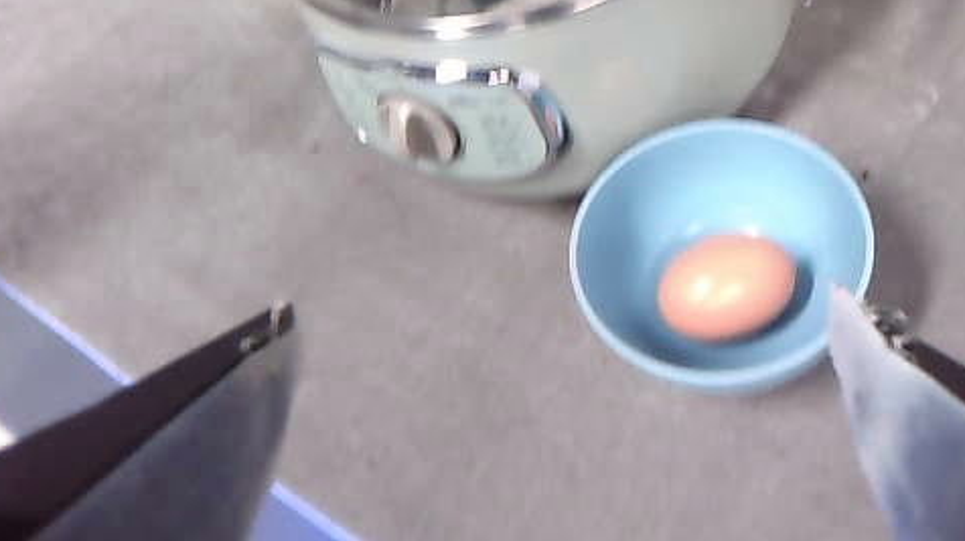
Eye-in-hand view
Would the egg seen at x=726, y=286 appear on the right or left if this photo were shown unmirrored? right
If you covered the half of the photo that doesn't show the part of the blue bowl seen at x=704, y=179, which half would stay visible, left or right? right
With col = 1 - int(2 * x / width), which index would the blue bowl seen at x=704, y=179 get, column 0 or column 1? column 0
